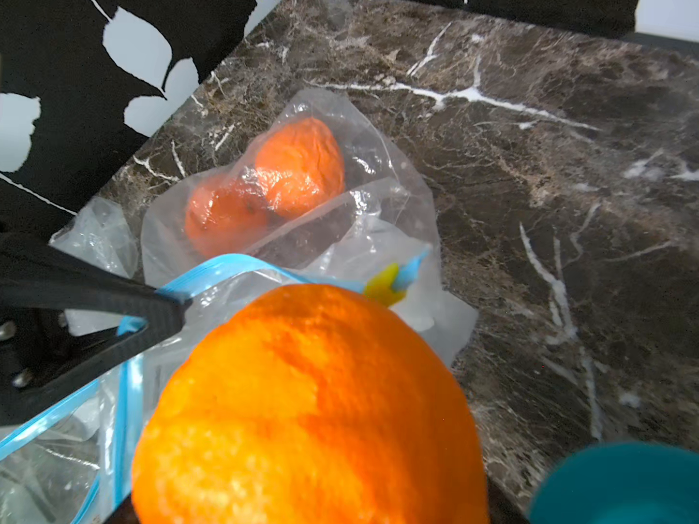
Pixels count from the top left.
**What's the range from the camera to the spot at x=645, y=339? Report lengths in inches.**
The spot at x=645, y=339 sits about 8.0 inches away.

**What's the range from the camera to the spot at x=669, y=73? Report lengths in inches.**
The spot at x=669, y=73 sits about 10.6 inches away.

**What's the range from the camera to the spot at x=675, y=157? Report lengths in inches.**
The spot at x=675, y=157 sits about 9.6 inches away.

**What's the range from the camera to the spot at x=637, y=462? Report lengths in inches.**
The spot at x=637, y=462 sits about 4.0 inches away.

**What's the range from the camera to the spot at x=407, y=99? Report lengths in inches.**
The spot at x=407, y=99 sits about 13.1 inches away.

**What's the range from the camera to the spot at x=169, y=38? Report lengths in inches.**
The spot at x=169, y=38 sits about 18.0 inches away.

